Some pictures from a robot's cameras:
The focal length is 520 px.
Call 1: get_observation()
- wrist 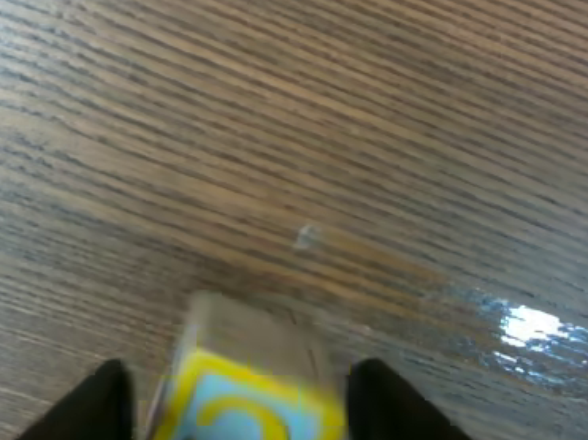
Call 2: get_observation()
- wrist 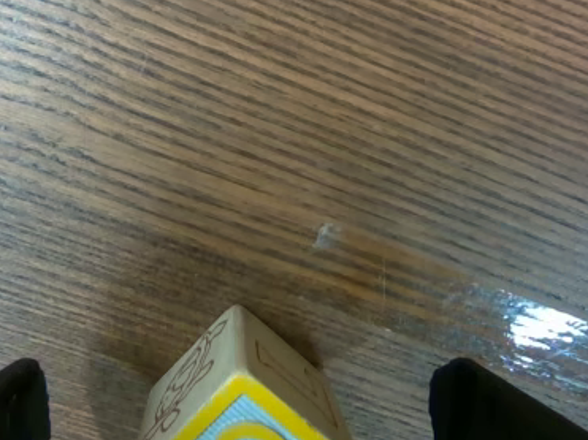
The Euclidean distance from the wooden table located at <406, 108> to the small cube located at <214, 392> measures 68 millimetres.
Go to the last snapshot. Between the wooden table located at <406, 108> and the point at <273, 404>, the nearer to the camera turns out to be the point at <273, 404>.
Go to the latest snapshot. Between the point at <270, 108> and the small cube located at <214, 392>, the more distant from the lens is the point at <270, 108>.
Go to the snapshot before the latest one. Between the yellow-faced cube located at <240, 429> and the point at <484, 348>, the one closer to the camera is the yellow-faced cube located at <240, 429>.
